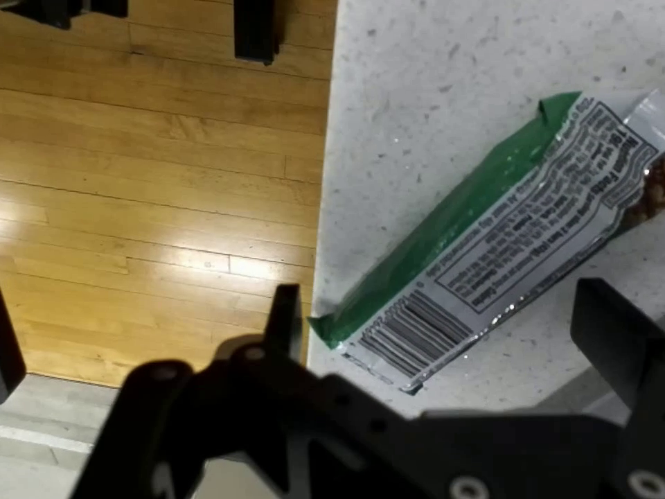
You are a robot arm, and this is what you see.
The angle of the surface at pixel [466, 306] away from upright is 84 deg.
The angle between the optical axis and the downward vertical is 34 deg.
